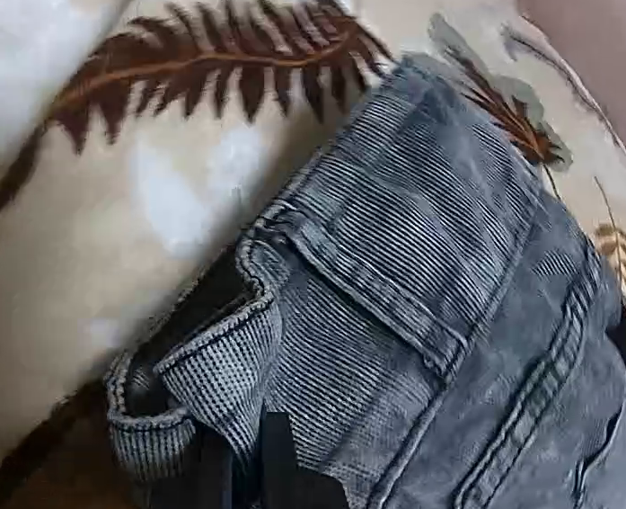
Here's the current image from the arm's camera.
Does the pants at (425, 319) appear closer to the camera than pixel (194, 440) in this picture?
No.
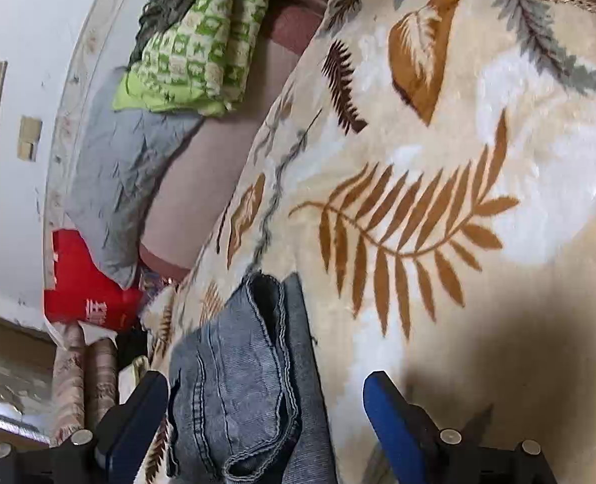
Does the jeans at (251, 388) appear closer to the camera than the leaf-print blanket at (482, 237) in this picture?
No.
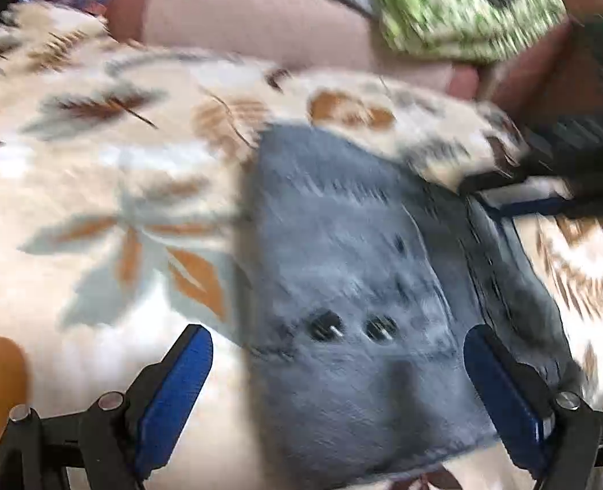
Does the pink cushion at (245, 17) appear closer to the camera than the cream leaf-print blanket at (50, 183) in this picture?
No.
